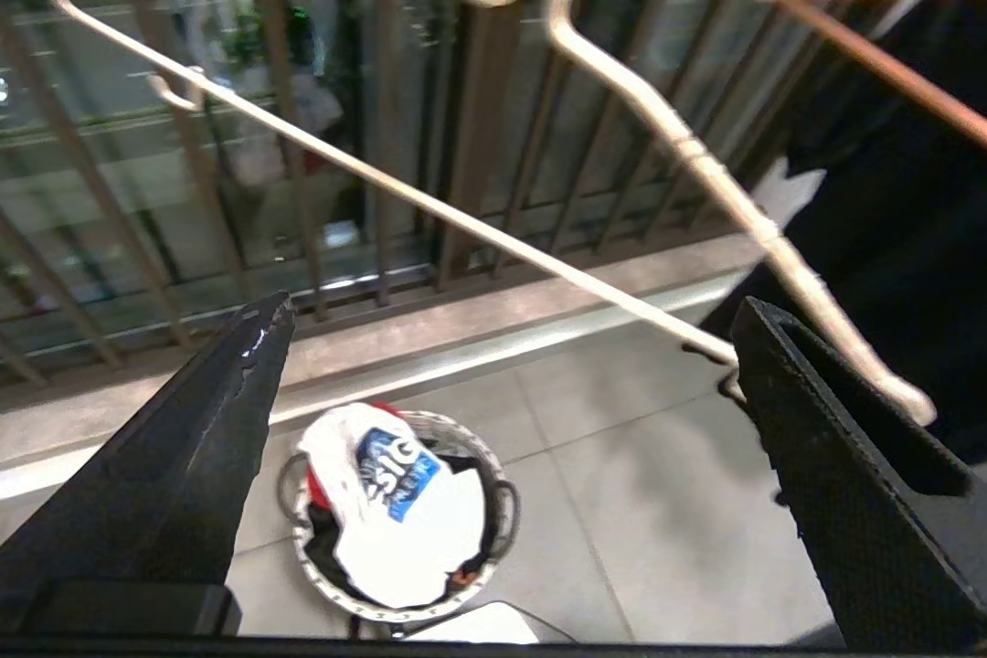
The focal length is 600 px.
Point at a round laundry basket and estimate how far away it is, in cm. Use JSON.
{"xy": [439, 430], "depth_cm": 118.8}
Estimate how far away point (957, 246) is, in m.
0.61
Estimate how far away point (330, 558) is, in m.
1.02
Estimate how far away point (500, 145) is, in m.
1.01
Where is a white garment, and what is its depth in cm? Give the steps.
Location: (407, 505)
Opposite edges: (369, 405), (434, 599)
Apparent size = sqrt((434 - 369)^2 + (599 - 405)^2) = 205 px
True size ≈ 34.5 cm
Depth = focal length * true size / apparent size = 600 * 34.5 / 205 = 101.0 cm
